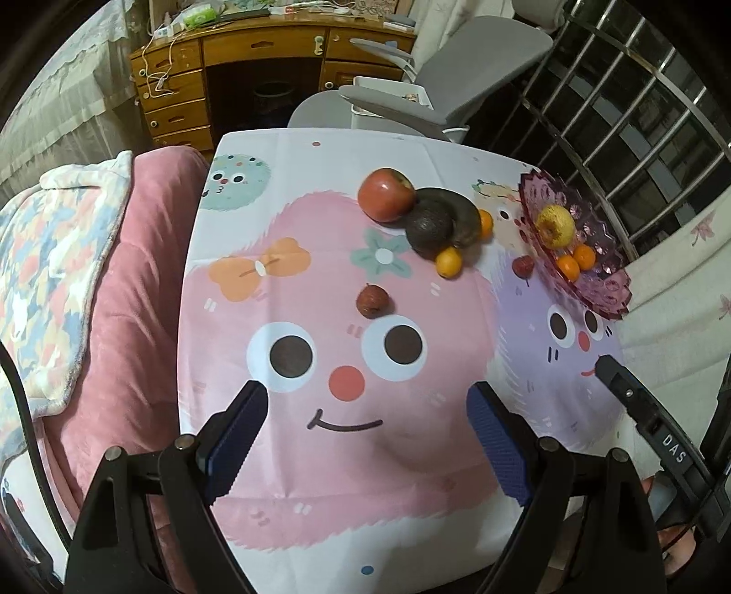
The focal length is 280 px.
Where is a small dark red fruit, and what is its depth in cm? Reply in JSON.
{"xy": [373, 300], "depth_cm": 27.0}
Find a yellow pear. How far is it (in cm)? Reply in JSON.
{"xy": [555, 226], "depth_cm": 33.3}
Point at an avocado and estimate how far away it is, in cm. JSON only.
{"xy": [429, 228], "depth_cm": 28.4}
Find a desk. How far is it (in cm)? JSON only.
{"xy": [320, 479], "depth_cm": 22.1}
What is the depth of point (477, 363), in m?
0.291
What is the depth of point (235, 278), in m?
0.276
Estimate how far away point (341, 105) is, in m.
0.761
